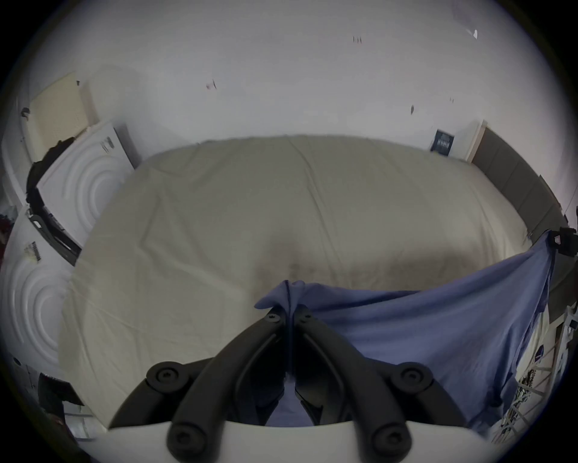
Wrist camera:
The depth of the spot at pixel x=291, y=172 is 0.46 m.
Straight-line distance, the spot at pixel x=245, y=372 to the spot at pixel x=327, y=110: 0.89 m.
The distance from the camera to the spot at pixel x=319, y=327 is 0.08 m.
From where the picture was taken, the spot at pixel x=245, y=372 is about 0.05 m away.
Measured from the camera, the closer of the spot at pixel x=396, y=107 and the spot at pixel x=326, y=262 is the spot at pixel x=326, y=262.
